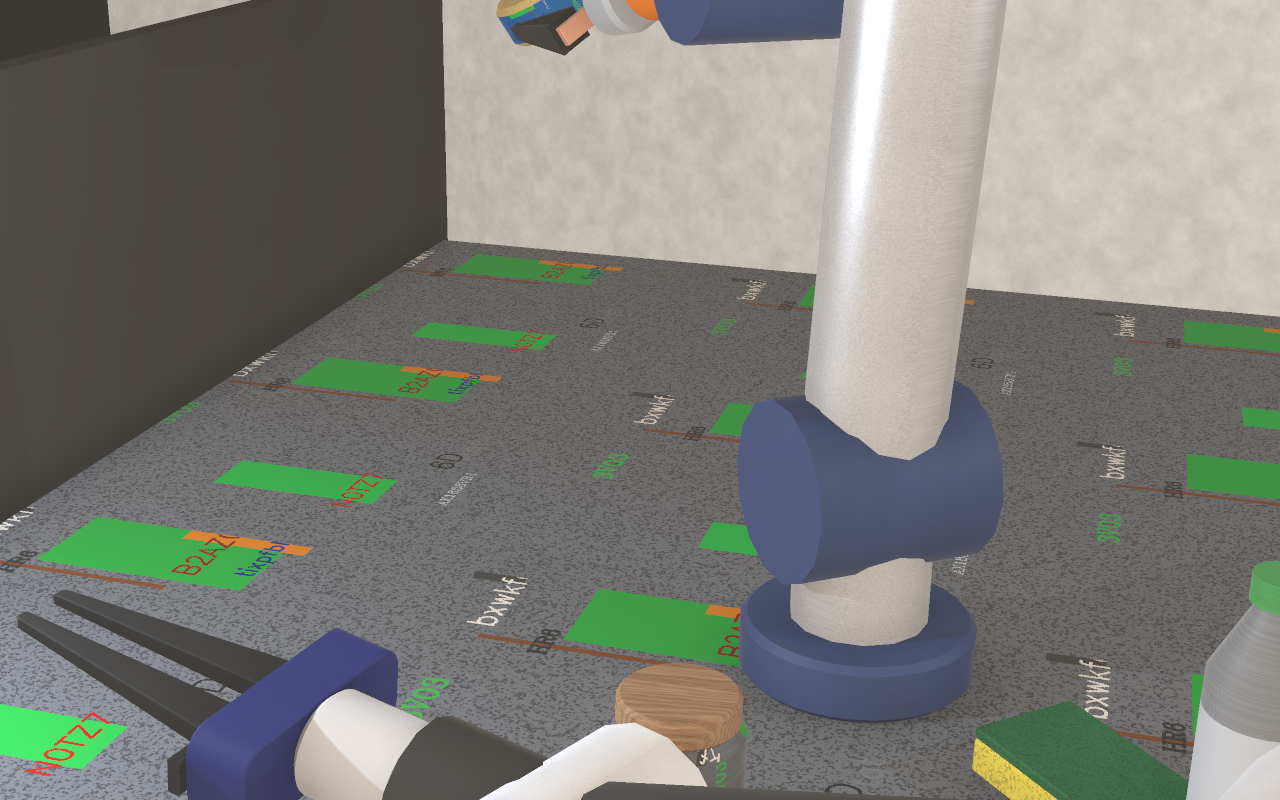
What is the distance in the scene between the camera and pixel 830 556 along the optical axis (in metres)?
0.935

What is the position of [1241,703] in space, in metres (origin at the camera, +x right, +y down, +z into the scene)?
(0.265, 0.134, 0.767)

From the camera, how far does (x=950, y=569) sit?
1155mm

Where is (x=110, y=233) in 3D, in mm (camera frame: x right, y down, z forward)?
(-393, -124, 1292)

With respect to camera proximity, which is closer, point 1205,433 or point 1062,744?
point 1062,744

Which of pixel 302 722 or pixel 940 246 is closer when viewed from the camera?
pixel 302 722

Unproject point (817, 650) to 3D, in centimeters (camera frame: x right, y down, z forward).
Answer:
(9.9, 14.0, 97.3)

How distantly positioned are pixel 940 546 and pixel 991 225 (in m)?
2.618

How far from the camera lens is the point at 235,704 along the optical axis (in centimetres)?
66.1

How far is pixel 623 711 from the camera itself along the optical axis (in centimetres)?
78.1

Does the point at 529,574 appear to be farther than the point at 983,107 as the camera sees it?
Yes

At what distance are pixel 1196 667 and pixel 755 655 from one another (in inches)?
10.57

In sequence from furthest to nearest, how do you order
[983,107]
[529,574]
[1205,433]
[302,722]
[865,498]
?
1. [1205,433]
2. [529,574]
3. [865,498]
4. [983,107]
5. [302,722]

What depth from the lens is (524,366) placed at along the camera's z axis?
1530mm

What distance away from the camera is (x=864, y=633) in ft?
3.202

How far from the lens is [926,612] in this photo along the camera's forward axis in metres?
1.001

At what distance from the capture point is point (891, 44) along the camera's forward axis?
846 mm

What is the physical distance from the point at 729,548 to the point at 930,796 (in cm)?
31.3

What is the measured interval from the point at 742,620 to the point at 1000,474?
0.173 metres

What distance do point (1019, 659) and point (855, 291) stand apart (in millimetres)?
276

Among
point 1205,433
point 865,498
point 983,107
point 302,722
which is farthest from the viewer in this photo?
point 1205,433

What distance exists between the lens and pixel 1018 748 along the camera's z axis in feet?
2.934

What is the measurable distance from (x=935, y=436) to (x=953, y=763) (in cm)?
17.5
